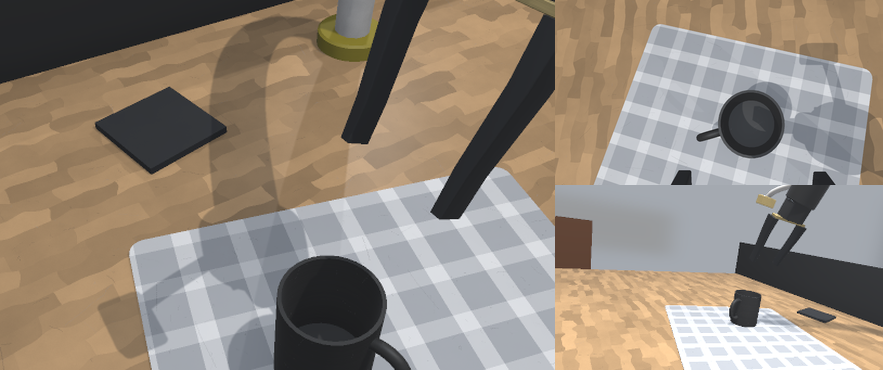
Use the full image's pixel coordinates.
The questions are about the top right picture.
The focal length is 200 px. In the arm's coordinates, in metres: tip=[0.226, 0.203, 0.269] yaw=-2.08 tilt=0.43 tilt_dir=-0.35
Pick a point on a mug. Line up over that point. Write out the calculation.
Mug: pixel (749, 124)
Going straight down, the gripper lands at: (752, 149)
Gap right in the picture ≈ -0.003 m
Gap up in the picture ≈ 0.037 m
Picture right, in the arm's axes = (cos(yaw), sin(yaw)) = (cos(-2.08), sin(-2.08)) = (-0.487, -0.873)
Picture up, in the arm's axes = (-sin(yaw), cos(yaw)) = (0.873, -0.487)
Move = gap right * picture right + gap up * picture up = -0.003 * (-0.487, -0.873) + 0.037 * (0.873, -0.487) = (0.034, -0.015) m
Goal = tip + move = (0.226, 0.203) + (0.034, -0.015) = (0.260, 0.188) m
Distance to move = sqrt(0.034^2 + (-0.015)^2) = 0.037 m
Lined up before the move (within 0.02 m)? 0.037 >= 0.02, so no
